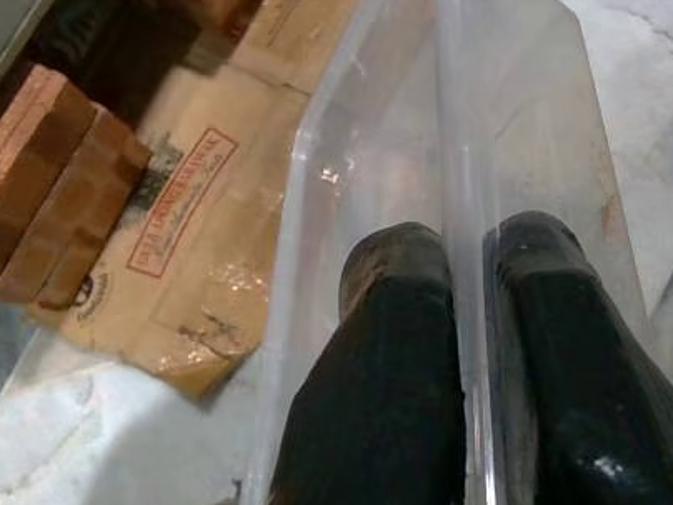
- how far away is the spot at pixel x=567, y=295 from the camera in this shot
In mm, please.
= 69
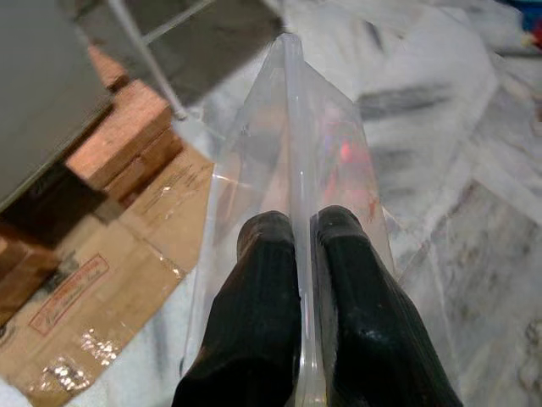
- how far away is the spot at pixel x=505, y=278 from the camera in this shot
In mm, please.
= 841
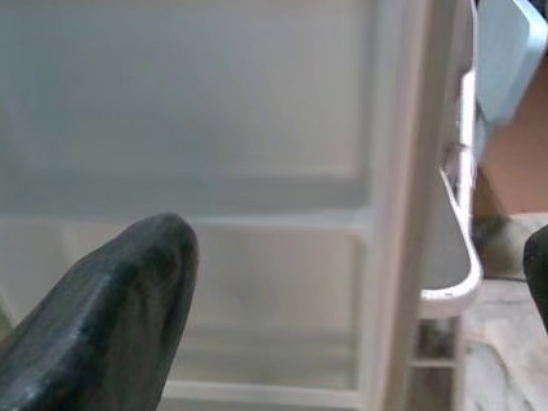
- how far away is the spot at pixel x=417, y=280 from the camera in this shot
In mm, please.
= 424
